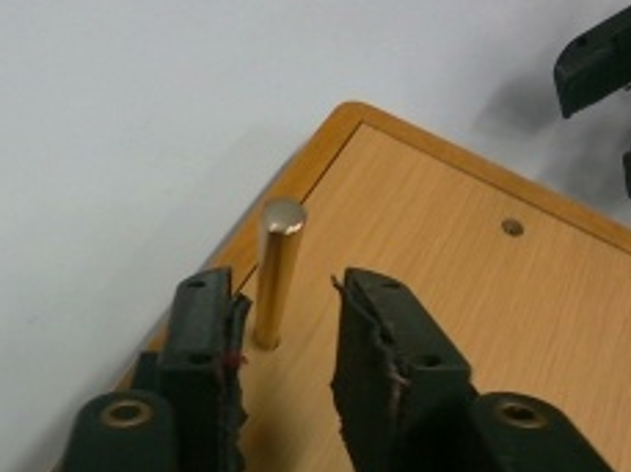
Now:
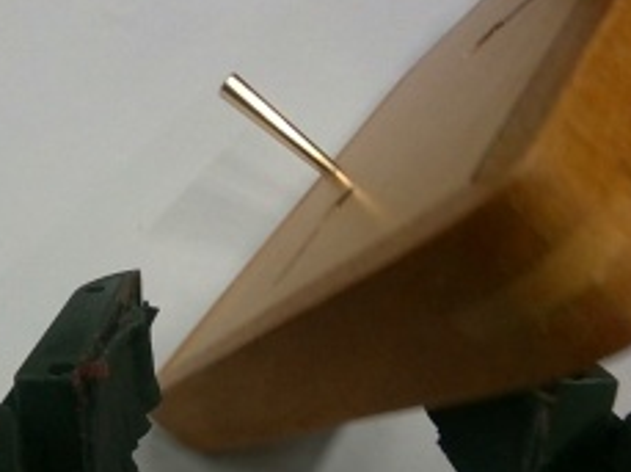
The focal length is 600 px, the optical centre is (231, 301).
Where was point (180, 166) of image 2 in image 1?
[91, 233]
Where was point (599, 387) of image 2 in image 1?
on the gripper
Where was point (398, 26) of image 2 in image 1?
[383, 62]
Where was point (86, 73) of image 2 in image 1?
out of view
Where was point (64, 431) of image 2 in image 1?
on the gripper
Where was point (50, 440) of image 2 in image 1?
on the gripper
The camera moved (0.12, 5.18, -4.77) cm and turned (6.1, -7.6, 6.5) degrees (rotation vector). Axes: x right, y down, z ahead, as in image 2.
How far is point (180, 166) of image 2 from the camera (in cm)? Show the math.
In image 1: (91, 233)
Lens distortion: small
Without the rotation = (91, 233) rotated by (-6.1, 7.6, -6.5) degrees = (170, 309)
Parallax in y = 309 - 166 = 143 px
Pixels from centre = 309 - 301 = 8 px
Depth = (focal length * move down - pixels from centre * move ahead) / parallax = (600 * 5.18 - 8 * (-4.77)) / 143 = (3108 - (-38.16)) / 143 = 3146.16 / 143 = 22.0 cm
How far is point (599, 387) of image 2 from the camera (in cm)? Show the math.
In image 1: it moves with the camera, so can't triangulate
Depth by eye ≈ 7.2 cm
